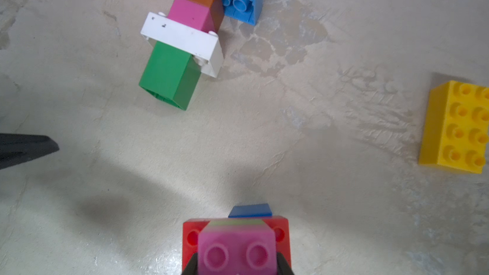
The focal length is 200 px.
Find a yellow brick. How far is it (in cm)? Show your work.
Pixel: (458, 112)
Edges: (450, 170), (464, 83)
Span in the image = √((464 - 450)² + (170 - 83)²) = 88 px
True span ≈ 6.5 cm
Distance = focal length × true span / span in the image = 200 × 6.5 / 88 = 14.8 cm
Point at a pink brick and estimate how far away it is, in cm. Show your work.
Pixel: (236, 248)
Edges: (198, 272), (276, 269)
Span in the image = √((276 - 198)² + (272 - 269)²) = 78 px
True span ≈ 3.2 cm
Distance = focal length × true span / span in the image = 200 × 3.2 / 78 = 8.2 cm
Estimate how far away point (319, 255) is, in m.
0.177
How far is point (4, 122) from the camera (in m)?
0.207
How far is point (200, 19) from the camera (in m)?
0.165
